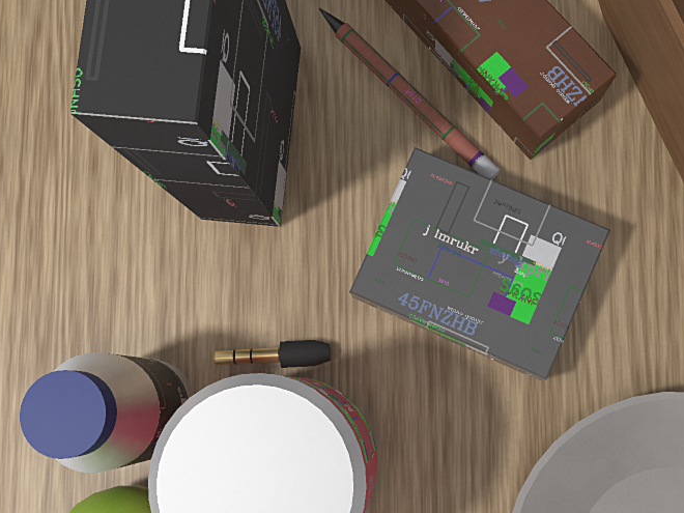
How far away from the viewer does the box near column 480, row 264 sit? Roughly is fine. Answer: ~417 mm.
Does the plug near column 281, row 354 appear closer to the camera than pixel column 250, row 174 in this picture? Answer: No.
How far do you reckon the plug near column 281, row 354 is from the can near column 262, row 473? Roughly is fine. Answer: ~107 mm.
For the pen near column 412, row 97 and the can near column 262, row 473, which is farther from the camera? Answer: The pen.
Which one is closer up, pixel column 435, row 36 or pixel column 89, row 398? Answer: Pixel column 89, row 398.
